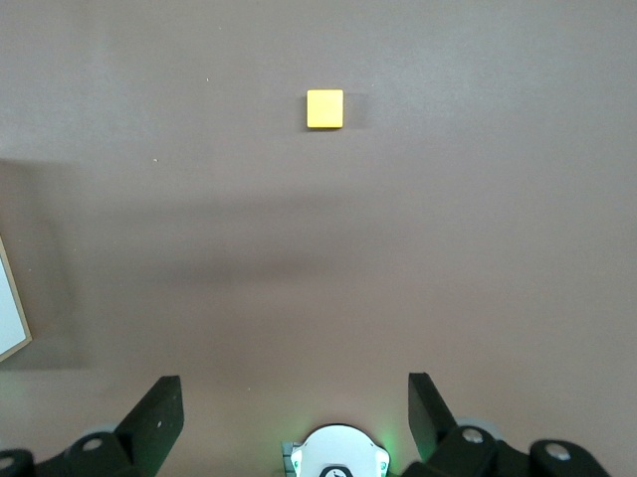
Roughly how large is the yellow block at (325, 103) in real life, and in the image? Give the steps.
Actual span ≈ 5.1 cm
Edge pixels: (325, 89), (325, 127)
Span in pixels = 127 − 89 = 38 px
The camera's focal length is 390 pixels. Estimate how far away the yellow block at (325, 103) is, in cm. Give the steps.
Depth = focal length × actual span / span in pixels = 390 × 5.1 / 38 = 52.3 cm
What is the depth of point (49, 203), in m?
0.657
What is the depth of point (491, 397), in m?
0.687
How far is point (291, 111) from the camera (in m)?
0.588
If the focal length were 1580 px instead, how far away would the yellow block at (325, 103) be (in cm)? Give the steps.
Depth = focal length × actual span / span in pixels = 1580 × 5.1 / 38 = 212.1 cm
